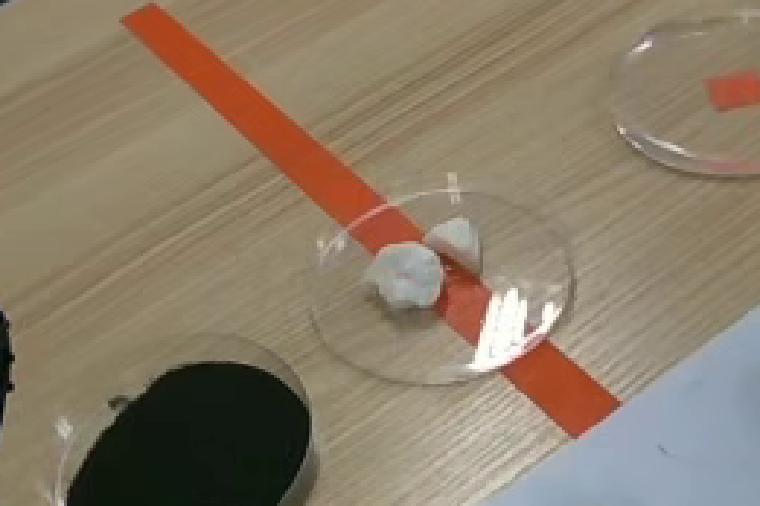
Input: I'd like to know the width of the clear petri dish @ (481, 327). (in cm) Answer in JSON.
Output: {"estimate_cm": 9.0}
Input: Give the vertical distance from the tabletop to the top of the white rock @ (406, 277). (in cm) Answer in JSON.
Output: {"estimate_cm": 1.5}
